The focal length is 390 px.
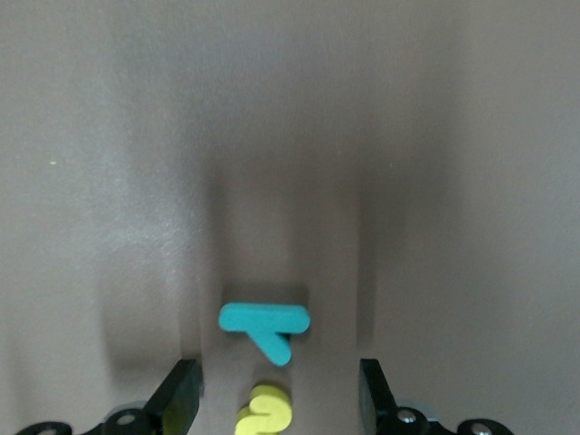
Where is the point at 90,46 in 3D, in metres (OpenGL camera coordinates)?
(-0.071, 0.061, -0.141)

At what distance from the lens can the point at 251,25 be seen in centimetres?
14.5

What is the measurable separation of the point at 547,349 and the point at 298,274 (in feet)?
0.40

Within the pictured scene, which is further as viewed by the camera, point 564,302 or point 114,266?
point 564,302

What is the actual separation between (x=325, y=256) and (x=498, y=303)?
0.08 meters

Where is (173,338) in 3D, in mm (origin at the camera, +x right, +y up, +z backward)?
(-46, -48, -153)

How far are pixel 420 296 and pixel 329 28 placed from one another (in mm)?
114

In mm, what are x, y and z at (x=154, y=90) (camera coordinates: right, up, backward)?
(-50, 47, -144)

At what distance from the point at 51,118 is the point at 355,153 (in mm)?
113

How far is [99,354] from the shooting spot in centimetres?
15.1

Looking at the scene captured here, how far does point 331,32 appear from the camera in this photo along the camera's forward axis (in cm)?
14.8

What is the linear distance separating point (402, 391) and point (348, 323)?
41 mm

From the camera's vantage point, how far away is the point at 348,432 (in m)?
0.17

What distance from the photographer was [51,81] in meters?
0.14

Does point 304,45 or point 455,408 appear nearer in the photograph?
point 304,45

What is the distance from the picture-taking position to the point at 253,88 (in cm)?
14.7

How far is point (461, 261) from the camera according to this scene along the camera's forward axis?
16.2cm

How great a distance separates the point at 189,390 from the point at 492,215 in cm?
14.3

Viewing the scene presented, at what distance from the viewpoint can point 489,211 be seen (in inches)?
6.34

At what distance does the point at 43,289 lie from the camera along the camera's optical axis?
0.482 ft

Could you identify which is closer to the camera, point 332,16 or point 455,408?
point 332,16
